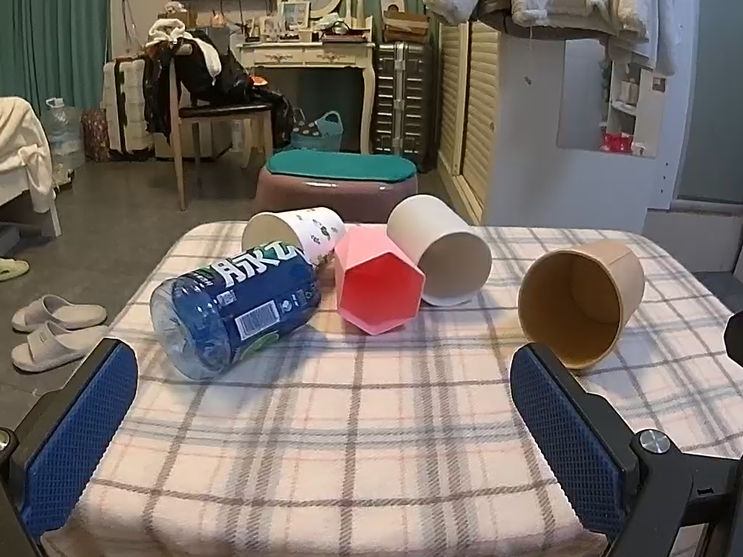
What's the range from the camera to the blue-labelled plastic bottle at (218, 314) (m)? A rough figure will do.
0.27 m.
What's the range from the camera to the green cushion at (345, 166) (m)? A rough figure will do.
0.94 m.
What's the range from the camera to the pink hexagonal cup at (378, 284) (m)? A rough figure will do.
0.33 m.
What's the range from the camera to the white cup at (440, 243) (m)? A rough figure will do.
0.36 m.
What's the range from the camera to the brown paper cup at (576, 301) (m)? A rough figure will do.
0.35 m.
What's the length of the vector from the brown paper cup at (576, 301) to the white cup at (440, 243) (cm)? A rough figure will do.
14 cm.
